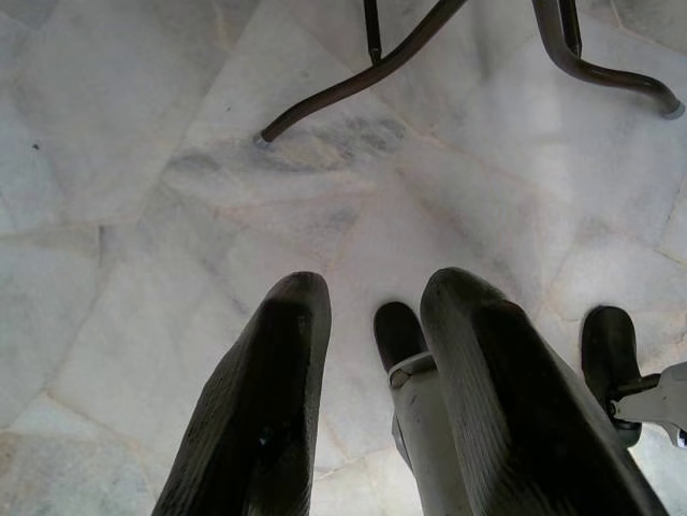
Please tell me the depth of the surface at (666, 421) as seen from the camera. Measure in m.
I'd say 0.485 metres.
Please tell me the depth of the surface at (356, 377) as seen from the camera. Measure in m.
I'd say 0.654 metres.
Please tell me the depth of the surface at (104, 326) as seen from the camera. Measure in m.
I'd say 0.693 metres.
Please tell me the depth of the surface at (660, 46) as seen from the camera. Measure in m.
I'd say 0.679 metres.
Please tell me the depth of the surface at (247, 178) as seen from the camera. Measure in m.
I'd say 0.696 metres.
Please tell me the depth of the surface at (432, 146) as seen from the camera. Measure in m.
I'd say 0.683 metres.
